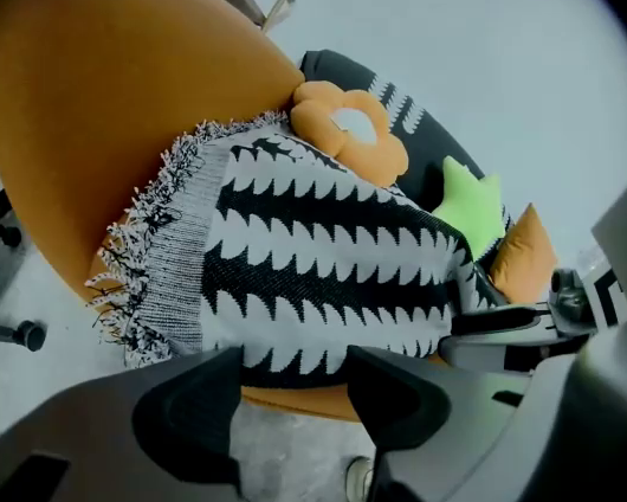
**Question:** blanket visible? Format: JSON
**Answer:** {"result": true}

